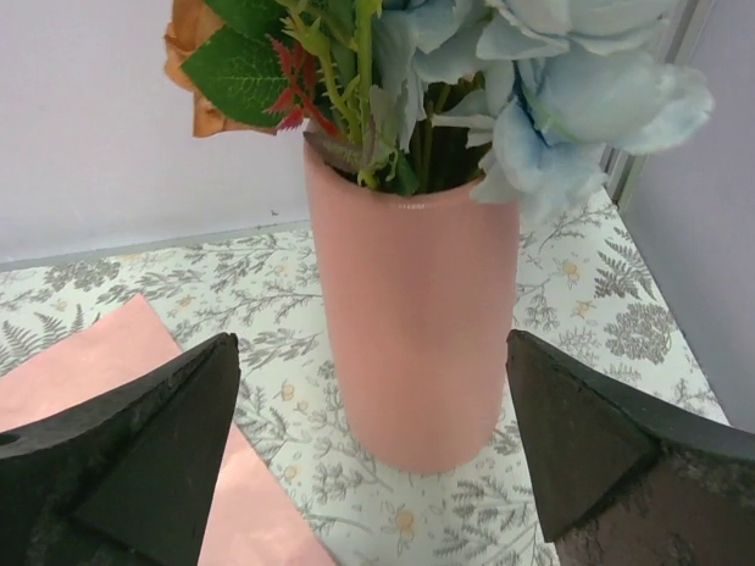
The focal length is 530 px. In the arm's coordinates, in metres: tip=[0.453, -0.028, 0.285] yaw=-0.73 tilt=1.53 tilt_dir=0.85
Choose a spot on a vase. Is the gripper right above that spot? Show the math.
Vase: pixel (414, 254)
Going straight down, the gripper lands at: (411, 546)
Offset right in the image ≈ 0.014 m
Offset up in the image ≈ 0.055 m
Image right, in the arm's axes = (cos(yaw), sin(yaw)) = (cos(-0.73), sin(-0.73)) = (0.745, -0.667)
Image up, in the arm's axes = (-sin(yaw), cos(yaw)) = (0.667, 0.745)
Move = offset right × image right + offset up × image up = 0.014 × (0.745, -0.667) + 0.055 × (0.667, 0.745) = (0.047, 0.032) m
Target = tip + move = (0.453, -0.028) + (0.047, 0.032) = (0.500, 0.004) m
Length of the move = √(0.047² + 0.032²) = 0.057 m
Lined up (within 0.02 m)? 0.057 ≥ 0.02, so no
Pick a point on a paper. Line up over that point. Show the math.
Paper: pixel (260, 534)
Going straight down, the gripper lands at: (411, 546)
Offset right in the image ≈ -0.109 m
Offset up in the image ≈ 0.007 m
Image right, in the arm's axes = (cos(yaw), sin(yaw)) = (cos(-0.73), sin(-0.73)) = (0.745, -0.667)
Image up, in the arm's axes = (-sin(yaw), cos(yaw)) = (0.667, 0.745)
Move = offset right × image right + offset up × image up = -0.109 × (0.745, -0.667) + 0.007 × (0.667, 0.745) = (-0.077, 0.078) m
Target = tip + move = (0.453, -0.028) + (-0.077, 0.078) = (0.376, 0.050) m
Length of the move = √((-0.077)² + 0.078²) = 0.110 m
Lined up before the move (within 0.02 m)? 0.110 ≥ 0.02, so no
